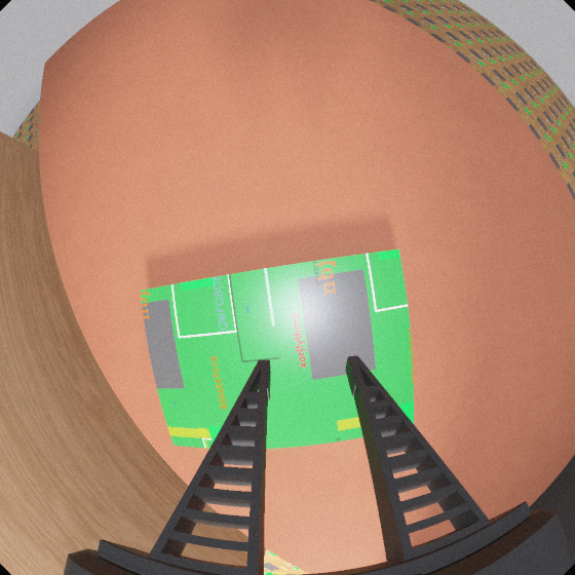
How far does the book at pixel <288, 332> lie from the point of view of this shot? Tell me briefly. About 7 inches.
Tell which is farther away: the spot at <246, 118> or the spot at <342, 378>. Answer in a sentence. The farther one is the spot at <246, 118>.
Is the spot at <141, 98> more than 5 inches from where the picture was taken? Yes
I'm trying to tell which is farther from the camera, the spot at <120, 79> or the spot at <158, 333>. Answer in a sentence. I'd go with the spot at <120, 79>.
